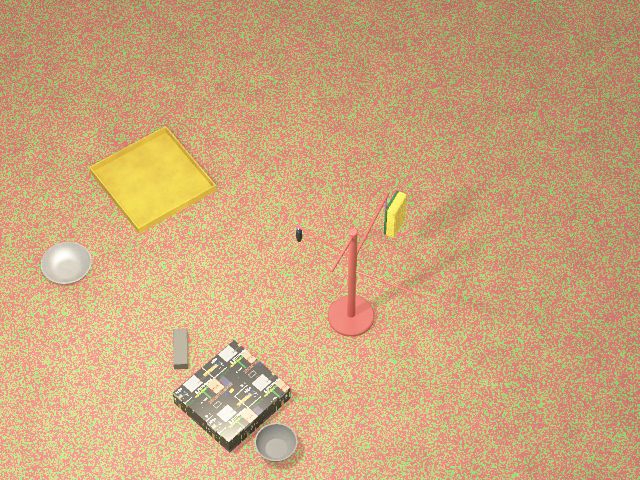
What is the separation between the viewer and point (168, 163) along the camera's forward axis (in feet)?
13.320

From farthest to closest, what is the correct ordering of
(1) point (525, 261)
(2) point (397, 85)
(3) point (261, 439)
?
1. (2) point (397, 85)
2. (1) point (525, 261)
3. (3) point (261, 439)

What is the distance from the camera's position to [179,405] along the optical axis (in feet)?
11.979

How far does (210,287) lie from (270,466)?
0.497 m

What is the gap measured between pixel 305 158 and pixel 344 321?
0.502 m

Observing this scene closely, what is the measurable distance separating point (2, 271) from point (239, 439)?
745 millimetres

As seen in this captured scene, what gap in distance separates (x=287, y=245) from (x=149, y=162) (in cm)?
43.1

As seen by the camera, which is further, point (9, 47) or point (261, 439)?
point (9, 47)

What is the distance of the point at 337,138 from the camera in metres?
4.109

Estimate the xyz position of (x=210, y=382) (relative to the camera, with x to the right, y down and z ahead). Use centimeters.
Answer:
(-24.7, 32.1, 364.4)

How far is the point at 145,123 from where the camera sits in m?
4.138

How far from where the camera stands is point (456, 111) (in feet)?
13.648

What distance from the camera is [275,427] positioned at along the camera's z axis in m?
3.607

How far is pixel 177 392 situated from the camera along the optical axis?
3.629m

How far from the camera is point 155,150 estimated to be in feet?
13.398

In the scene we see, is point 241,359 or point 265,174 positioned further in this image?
point 265,174

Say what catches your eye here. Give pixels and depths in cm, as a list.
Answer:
- sponge [395,214]: 372.0 cm
- block [180,348]: 372.5 cm

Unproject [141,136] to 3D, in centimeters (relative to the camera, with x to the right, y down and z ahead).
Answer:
(-45.5, -26.4, 411.3)
